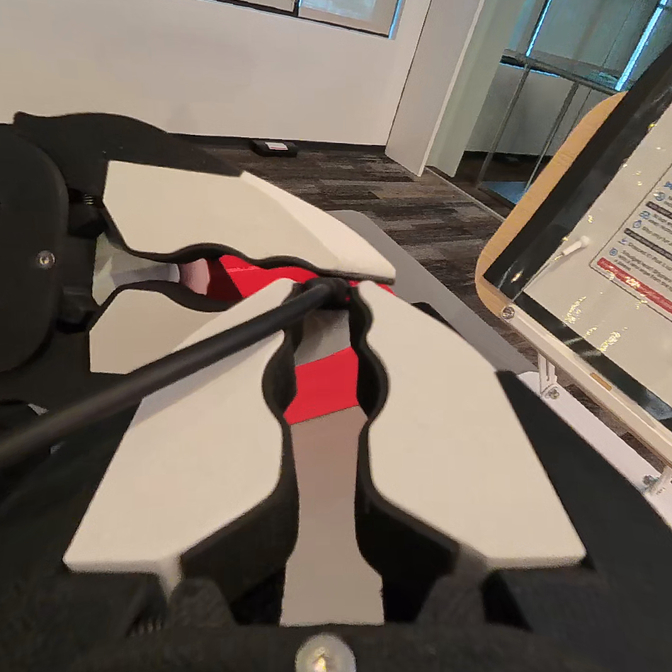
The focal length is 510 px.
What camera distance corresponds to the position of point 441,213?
305.0cm

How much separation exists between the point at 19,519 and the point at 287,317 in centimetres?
5.9

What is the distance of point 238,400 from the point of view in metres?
0.089

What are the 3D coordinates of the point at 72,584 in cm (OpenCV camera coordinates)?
(-3.2, 3.0, 6.3)

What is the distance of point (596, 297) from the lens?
43.8 centimetres

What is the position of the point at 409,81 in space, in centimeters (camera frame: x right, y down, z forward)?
(50.7, -177.5, 340.9)

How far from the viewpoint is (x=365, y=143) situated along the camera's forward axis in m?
3.607

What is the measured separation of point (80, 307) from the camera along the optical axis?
0.506ft

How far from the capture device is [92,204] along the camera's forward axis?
0.155 metres

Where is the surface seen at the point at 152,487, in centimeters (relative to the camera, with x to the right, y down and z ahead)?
(-2.6, 2.1, 7.4)

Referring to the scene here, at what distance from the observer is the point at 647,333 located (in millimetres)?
409

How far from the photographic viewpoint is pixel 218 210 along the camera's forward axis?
0.486 ft

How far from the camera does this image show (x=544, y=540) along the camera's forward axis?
0.221ft
